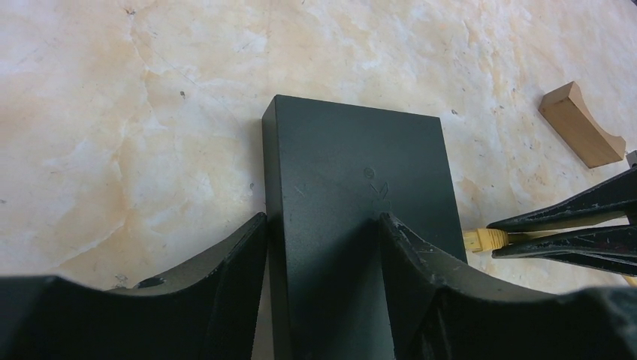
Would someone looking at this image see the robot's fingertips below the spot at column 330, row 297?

No.

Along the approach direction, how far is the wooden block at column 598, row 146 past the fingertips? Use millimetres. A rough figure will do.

117 millimeters.

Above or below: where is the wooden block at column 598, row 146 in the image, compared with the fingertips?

Above.

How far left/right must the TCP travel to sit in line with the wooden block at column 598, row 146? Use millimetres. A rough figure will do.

Right by 234 millimeters.

